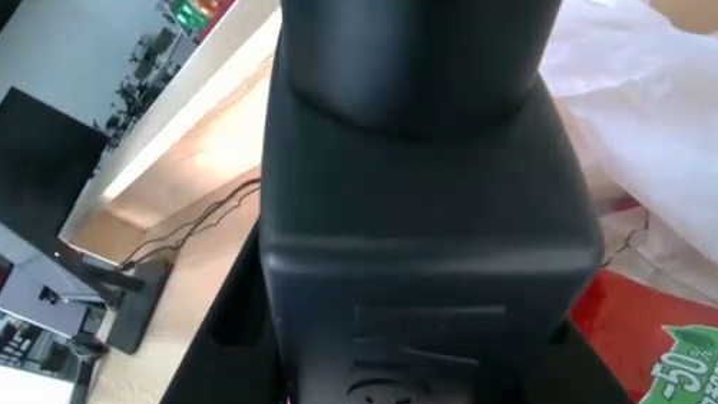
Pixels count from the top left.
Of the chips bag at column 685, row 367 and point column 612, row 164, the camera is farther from point column 612, row 164.
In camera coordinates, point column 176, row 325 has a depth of sixty-seven centimetres.
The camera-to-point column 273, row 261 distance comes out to five centimetres.
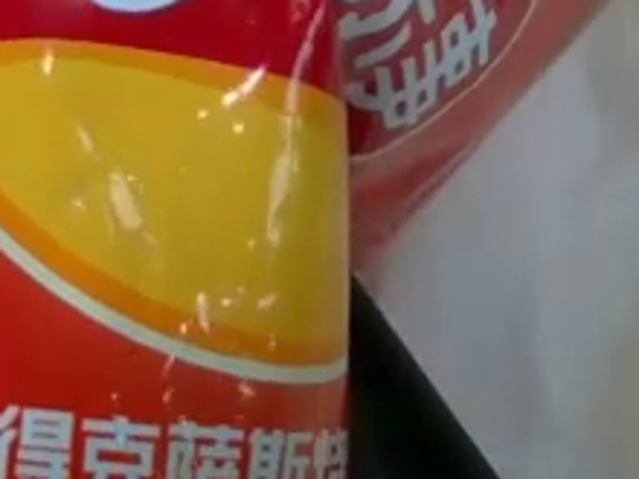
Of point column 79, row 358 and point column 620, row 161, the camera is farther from point column 620, row 161.
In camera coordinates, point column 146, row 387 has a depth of seven centimetres.
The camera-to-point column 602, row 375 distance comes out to nineteen centimetres.
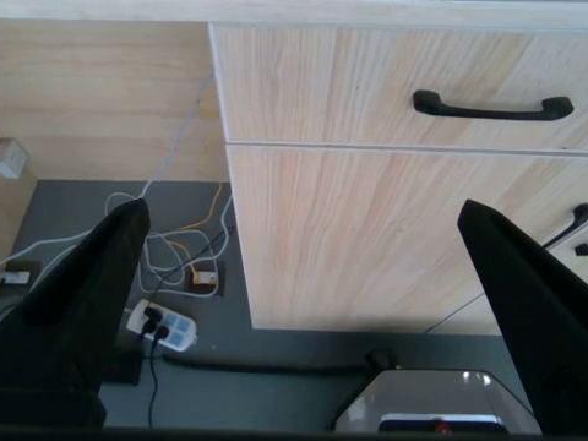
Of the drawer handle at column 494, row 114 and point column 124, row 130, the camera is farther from point column 124, row 130.
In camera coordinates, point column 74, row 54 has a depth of eighty-one centimetres.
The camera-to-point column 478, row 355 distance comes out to one hundred five centimetres.
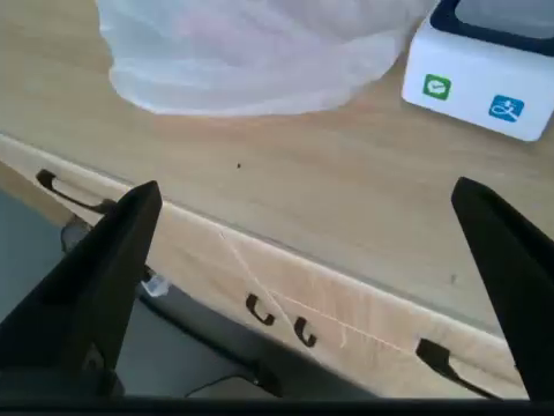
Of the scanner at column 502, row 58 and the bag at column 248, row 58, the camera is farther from the bag.
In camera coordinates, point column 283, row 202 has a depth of twenty-seven centimetres.
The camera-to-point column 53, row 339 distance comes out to seven centimetres.
